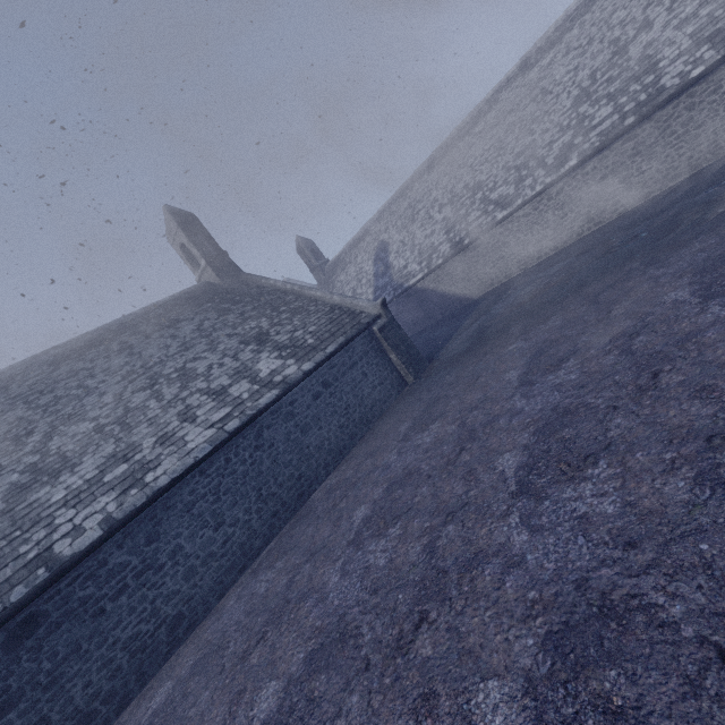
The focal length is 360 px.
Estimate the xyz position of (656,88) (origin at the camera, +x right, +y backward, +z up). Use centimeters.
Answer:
(1080, -1331, 1005)

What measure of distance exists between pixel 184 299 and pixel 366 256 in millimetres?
16336

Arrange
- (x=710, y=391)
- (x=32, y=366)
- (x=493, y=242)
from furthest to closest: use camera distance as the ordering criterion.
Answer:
(x=493, y=242) > (x=32, y=366) > (x=710, y=391)

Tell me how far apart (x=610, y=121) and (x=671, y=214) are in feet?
20.1

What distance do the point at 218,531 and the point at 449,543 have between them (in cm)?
618

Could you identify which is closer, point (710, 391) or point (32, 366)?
point (710, 391)

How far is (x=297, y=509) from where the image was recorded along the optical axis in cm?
1005

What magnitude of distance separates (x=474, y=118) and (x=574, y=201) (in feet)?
32.8

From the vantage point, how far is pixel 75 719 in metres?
6.50

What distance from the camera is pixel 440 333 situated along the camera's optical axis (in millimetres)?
19062

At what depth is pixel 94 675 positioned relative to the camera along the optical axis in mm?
6812

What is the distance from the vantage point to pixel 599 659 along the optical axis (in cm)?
285

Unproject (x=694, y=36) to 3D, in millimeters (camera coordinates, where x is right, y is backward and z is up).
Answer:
(11579, -12625, 11343)

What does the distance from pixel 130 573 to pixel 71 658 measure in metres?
1.48

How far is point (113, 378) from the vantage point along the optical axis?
11594 mm

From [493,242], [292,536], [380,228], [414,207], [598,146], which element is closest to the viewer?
[292,536]

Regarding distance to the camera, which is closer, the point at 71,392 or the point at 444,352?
the point at 71,392

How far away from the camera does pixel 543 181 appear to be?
16516 mm

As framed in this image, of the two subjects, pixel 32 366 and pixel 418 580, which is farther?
pixel 32 366

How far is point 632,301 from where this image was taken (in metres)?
7.78

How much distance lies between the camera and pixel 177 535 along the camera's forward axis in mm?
8273

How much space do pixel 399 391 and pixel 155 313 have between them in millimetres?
10674

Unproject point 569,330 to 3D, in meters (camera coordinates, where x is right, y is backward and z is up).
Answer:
(4.94, -8.66, 0.77)
